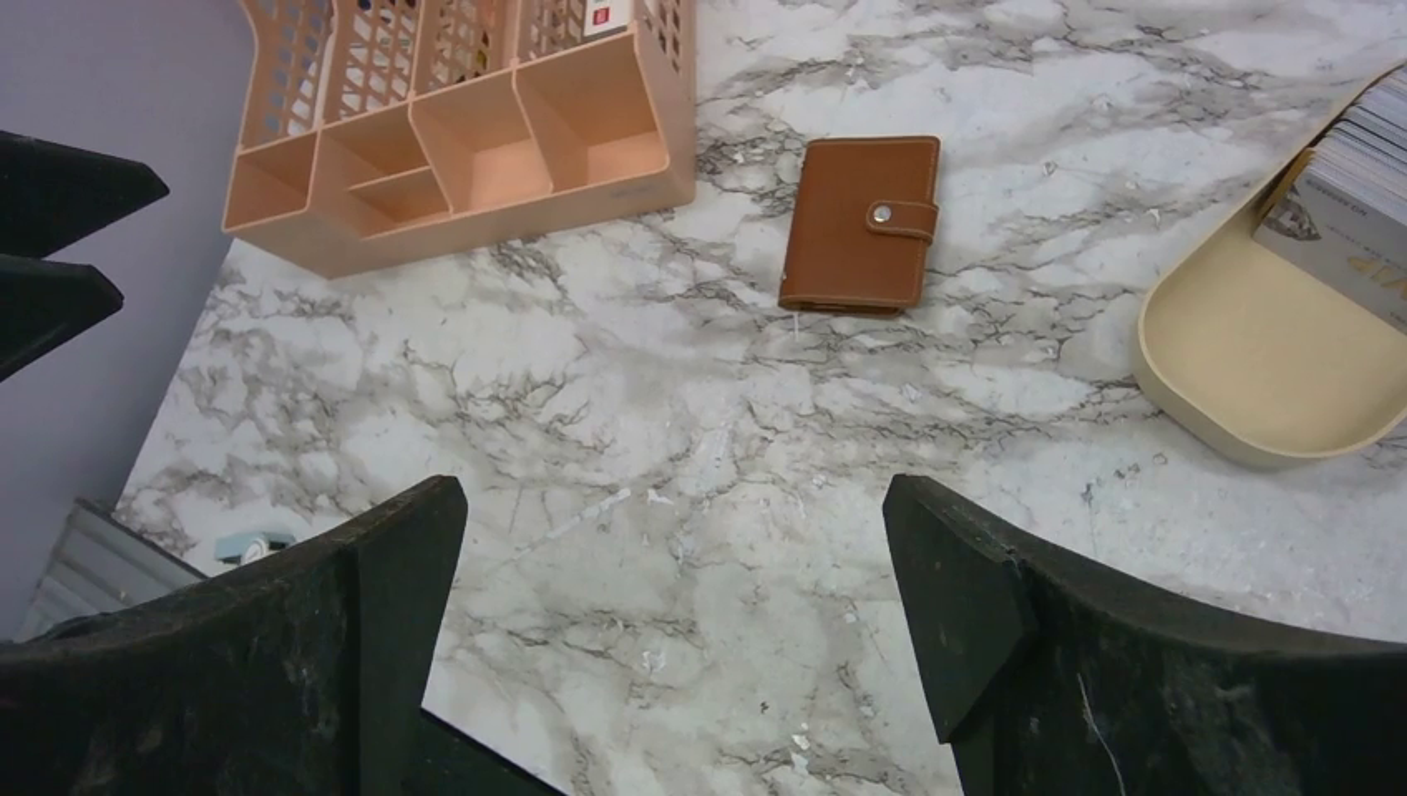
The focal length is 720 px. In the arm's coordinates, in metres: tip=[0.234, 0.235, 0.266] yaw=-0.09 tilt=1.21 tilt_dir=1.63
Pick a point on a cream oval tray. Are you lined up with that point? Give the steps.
Cream oval tray: at (1268, 360)
Where the gripper would land if it went straight down: (873, 572)
Gap right in the picture: about 0.190 m
Gap up in the picture: about 0.087 m
Picture right, in the arm's axes = (cos(yaw), sin(yaw)) = (cos(-0.09), sin(-0.09)) = (0.996, -0.090)
Picture up, in the arm's axes = (-sin(yaw), cos(yaw)) = (0.090, 0.996)
Move = gap right * picture right + gap up * picture up = 0.190 * (0.996, -0.090) + 0.087 * (0.090, 0.996) = (0.197, 0.070) m
New position = tip + move = (0.234, 0.235) + (0.197, 0.070) = (0.431, 0.305) m
Distance to move = sqrt(0.197^2 + 0.070^2) = 0.209 m
Lined up (within 0.02 m)? 0.209 >= 0.02, so no
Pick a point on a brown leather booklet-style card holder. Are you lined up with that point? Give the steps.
Brown leather booklet-style card holder: at (866, 211)
Where the gripper would land if it went straight down: (873, 572)
Gap right in the picture: about 0.015 m
Gap up in the picture: about 0.197 m
Picture right, in the arm's axes = (cos(yaw), sin(yaw)) = (cos(-0.09), sin(-0.09)) = (0.996, -0.090)
Picture up, in the arm's axes = (-sin(yaw), cos(yaw)) = (0.090, 0.996)
Move = gap right * picture right + gap up * picture up = 0.015 * (0.996, -0.090) + 0.197 * (0.090, 0.996) = (0.033, 0.195) m
New position = tip + move = (0.234, 0.235) + (0.033, 0.195) = (0.267, 0.430) m
Distance to move = sqrt(0.033^2 + 0.195^2) = 0.198 m
Lined up (within 0.02 m)? 0.198 >= 0.02, so no
